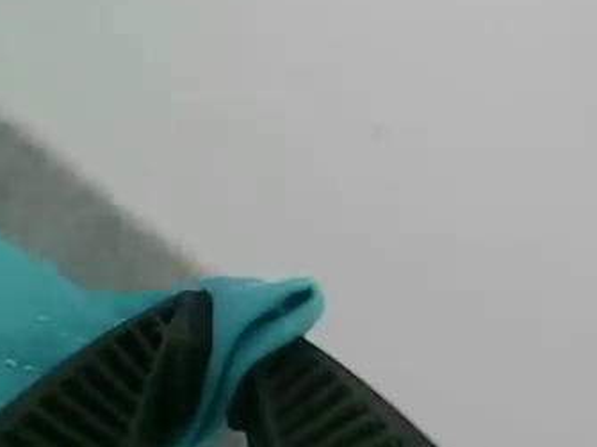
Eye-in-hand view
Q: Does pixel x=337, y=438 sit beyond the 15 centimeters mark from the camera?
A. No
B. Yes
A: A
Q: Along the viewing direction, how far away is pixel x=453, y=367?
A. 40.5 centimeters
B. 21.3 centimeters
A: A
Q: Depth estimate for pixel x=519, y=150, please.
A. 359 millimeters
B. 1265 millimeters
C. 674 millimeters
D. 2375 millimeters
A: A
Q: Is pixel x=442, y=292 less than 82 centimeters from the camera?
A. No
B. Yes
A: B
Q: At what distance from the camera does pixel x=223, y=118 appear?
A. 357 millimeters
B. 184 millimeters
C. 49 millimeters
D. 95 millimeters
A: A
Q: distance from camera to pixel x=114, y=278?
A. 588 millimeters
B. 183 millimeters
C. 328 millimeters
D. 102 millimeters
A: C
